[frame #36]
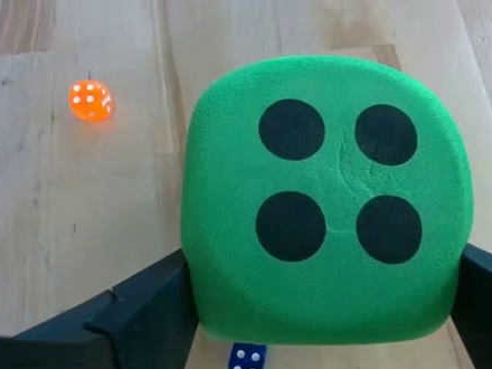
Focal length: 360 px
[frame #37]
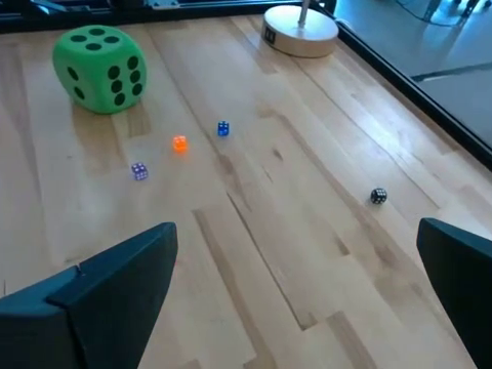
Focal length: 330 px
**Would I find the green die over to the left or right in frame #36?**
Right.

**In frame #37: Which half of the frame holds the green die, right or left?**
Left.

